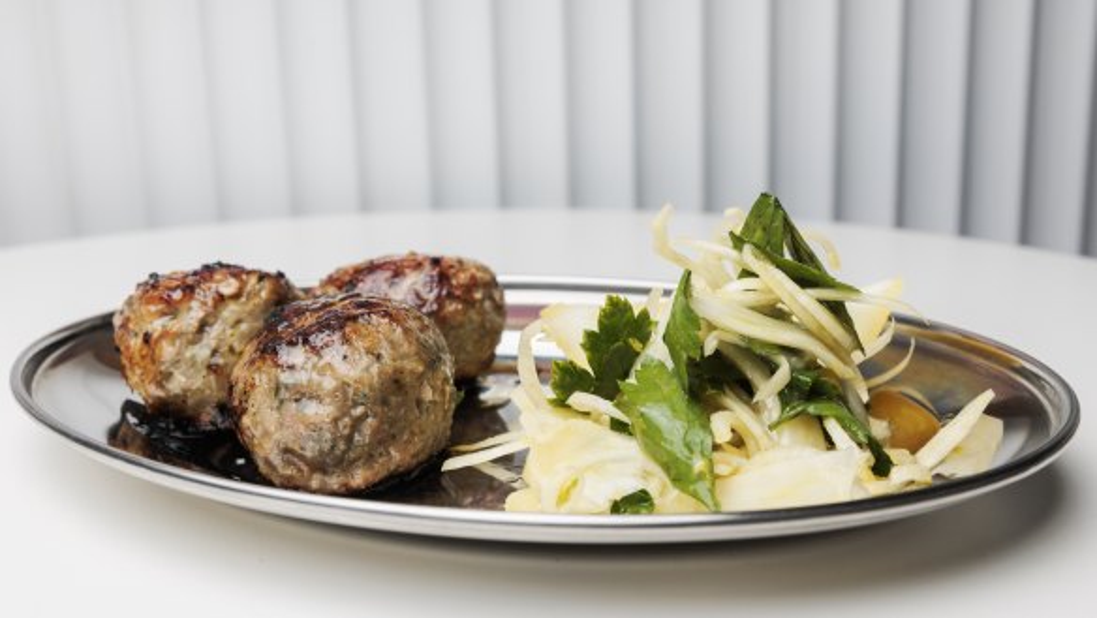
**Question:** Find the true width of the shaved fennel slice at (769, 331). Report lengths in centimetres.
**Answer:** I'd estimate 0.6 centimetres.

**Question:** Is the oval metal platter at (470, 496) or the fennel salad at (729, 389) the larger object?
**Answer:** The oval metal platter.

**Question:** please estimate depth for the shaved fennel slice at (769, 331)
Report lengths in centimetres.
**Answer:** Approximately 50.7 centimetres.

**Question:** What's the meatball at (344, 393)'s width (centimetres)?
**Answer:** Maybe 5.2 centimetres.

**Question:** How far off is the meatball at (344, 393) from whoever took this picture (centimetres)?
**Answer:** Somewhere near 50.2 centimetres.

